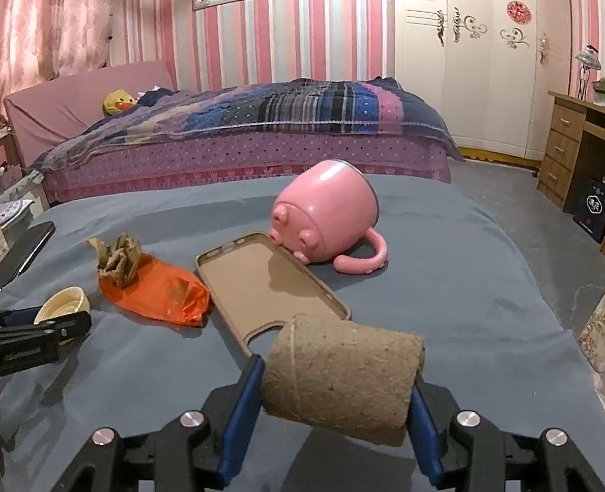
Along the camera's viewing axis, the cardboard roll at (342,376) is 0.10 meters out.
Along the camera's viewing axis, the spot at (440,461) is 0.06 meters out.
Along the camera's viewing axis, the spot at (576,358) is 0.15 meters out.
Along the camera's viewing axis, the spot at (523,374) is 0.15 meters out.
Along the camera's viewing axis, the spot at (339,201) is 0.24 meters out.
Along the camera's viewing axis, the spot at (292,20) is 2.42 meters out.
